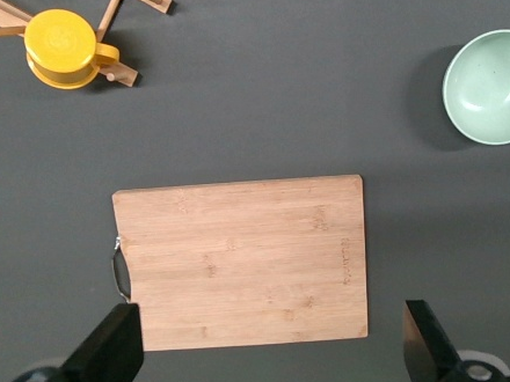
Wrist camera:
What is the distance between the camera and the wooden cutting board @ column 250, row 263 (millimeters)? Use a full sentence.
From where the picture was taken, the wooden cutting board @ column 250, row 263 is about 612 millimeters away.
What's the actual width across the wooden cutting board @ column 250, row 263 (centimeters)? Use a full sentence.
The wooden cutting board @ column 250, row 263 measures 32.3 centimeters across.
